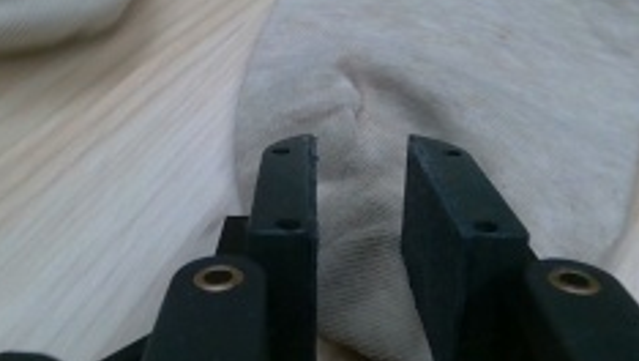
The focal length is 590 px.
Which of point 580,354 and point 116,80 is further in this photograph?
point 116,80

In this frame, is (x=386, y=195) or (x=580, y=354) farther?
(x=386, y=195)

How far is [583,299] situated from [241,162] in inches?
2.64

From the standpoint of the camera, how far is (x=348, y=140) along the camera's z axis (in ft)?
0.337

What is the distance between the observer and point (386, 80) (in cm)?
11.0

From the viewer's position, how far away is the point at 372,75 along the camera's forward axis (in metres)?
0.110

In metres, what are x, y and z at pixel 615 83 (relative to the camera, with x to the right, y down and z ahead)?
(0.059, -0.020, 0.119)

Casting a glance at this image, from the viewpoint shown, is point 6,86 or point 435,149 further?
point 6,86

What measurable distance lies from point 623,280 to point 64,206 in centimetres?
10.6

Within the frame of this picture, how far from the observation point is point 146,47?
5.09 inches

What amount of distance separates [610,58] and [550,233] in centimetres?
4.8

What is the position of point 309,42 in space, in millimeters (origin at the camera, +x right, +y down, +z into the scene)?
(-2, -27, 115)

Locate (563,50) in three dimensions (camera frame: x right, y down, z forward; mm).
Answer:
(49, -26, 118)

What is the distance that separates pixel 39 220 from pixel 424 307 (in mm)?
75

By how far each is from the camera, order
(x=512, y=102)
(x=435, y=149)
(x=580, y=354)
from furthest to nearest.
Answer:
(x=512, y=102) > (x=435, y=149) > (x=580, y=354)

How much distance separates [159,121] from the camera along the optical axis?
0.400ft

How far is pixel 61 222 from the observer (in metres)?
0.112

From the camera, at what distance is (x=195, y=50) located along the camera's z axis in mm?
129

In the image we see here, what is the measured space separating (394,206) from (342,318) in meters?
0.021

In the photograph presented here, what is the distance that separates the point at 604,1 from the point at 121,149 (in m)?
0.109

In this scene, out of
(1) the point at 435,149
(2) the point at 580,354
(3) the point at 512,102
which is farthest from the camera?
(3) the point at 512,102

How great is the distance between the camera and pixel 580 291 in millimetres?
66

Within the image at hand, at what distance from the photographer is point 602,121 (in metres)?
0.110
